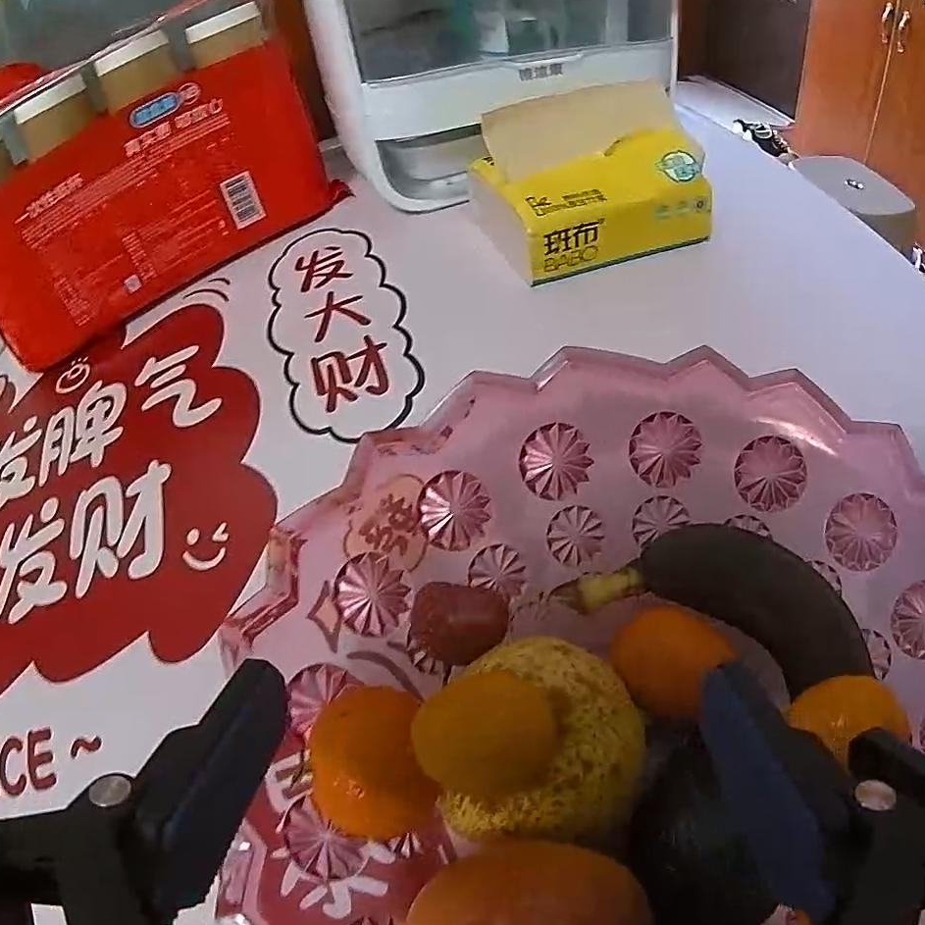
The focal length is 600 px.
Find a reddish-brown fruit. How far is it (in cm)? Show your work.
Pixel: (459, 621)
Opposite edges: (412, 618), (506, 631)
Size in pixels = √((506 − 412)² + (631 − 618)²) = 95 px
Actual size ≈ 3.1 cm
Distance = focal length × actual size / size in pixels = 600 × 3.1 / 95 = 19.6 cm
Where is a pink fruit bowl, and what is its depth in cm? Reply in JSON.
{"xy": [536, 484], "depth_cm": 22.5}
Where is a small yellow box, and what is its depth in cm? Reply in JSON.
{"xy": [590, 178], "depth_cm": 31.5}
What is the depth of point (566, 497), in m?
0.227
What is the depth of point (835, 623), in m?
0.176
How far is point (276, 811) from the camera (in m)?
0.204
